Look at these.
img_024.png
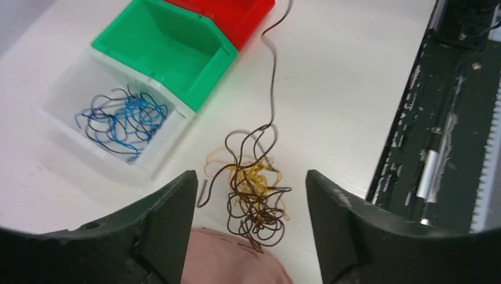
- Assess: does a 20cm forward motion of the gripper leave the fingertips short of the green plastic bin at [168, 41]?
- yes
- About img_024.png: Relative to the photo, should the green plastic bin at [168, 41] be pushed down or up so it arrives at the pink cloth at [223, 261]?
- down
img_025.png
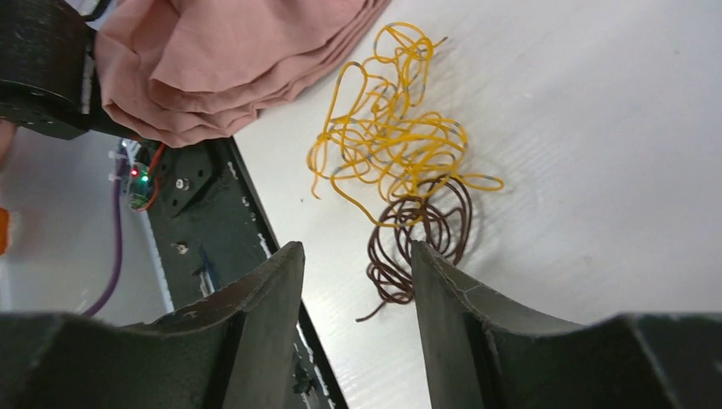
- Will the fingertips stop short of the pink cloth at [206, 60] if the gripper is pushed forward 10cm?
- yes
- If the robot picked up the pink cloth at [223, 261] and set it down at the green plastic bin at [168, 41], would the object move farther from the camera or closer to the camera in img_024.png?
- farther
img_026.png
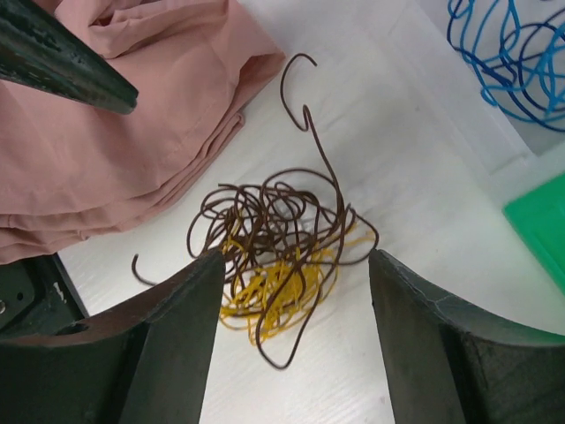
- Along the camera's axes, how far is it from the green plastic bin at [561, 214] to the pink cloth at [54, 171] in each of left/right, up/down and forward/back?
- 28.8cm to the left / 3.0cm up / 11.2cm forward
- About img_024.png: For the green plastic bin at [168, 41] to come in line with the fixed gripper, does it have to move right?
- yes
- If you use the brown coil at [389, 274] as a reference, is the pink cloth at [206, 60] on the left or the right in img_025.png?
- left
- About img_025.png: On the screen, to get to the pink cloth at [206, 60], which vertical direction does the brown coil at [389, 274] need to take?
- up
